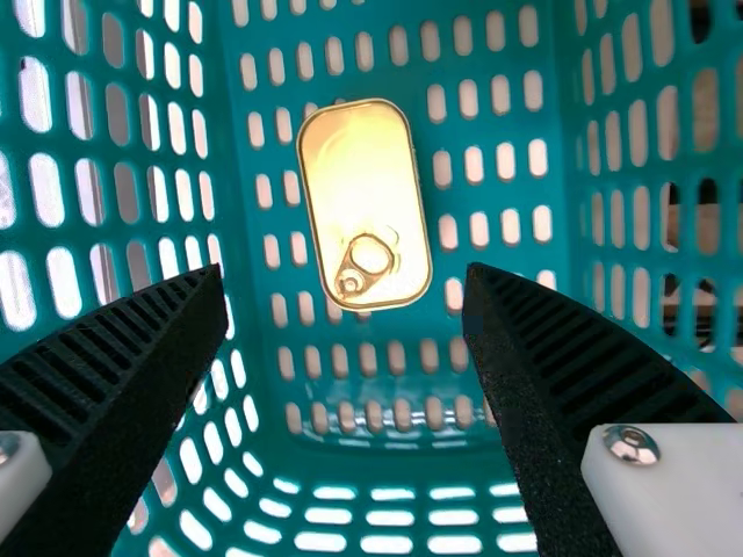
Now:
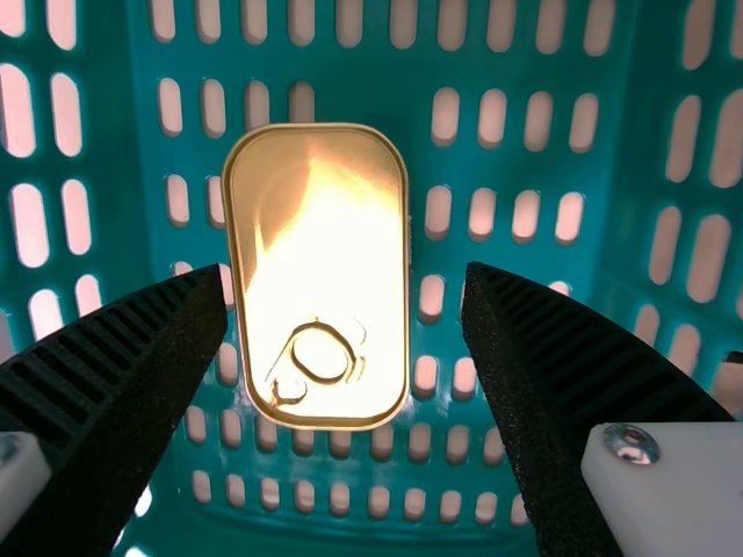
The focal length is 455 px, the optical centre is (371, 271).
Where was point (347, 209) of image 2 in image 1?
[375, 153]
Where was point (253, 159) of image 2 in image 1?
[315, 131]
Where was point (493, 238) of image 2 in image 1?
[485, 180]
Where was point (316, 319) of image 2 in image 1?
[364, 231]
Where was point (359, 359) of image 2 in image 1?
[396, 255]
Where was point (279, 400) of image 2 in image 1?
[346, 294]
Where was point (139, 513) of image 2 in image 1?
[250, 429]
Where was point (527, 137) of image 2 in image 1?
[496, 107]
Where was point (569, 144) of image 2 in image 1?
[526, 106]
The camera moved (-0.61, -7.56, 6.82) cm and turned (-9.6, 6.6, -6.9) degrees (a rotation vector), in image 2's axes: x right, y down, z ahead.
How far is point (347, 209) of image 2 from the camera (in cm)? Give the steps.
In image 1: (375, 153)
Lens distortion: small
With the camera's turn undone = (375, 153) rotated by (9.6, -6.6, 6.9) degrees = (341, 65)
Disparity in y = 65 - 209 = -144 px
Pixels from centre = 65 - 271 = -206 px
Depth = (focal length * move down - pixels from centre * move ahead) / disparity = (455 * (-7.56) - (-206) * 6.82) / (-144) = (-3439.8 - (-1404.92)) / (-144) = -2034.88 / (-144) = 14.1 cm
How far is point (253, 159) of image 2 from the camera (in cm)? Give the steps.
In image 1: (315, 131)
Lens distortion: small
With the camera's turn undone = (315, 131) rotated by (9.6, -6.6, 6.9) degrees = (279, 29)
Disparity in y = 29 - 159 = -130 px
Pixels from centre = 29 - 271 = -242 px
Depth = (focal length * move down - pixels from centre * move ahead) / disparity = (455 * (-7.56) - (-242) * 6.82) / (-130) = (-3439.8 - (-1650.44)) / (-130) = -1789.36 / (-130) = 13.8 cm
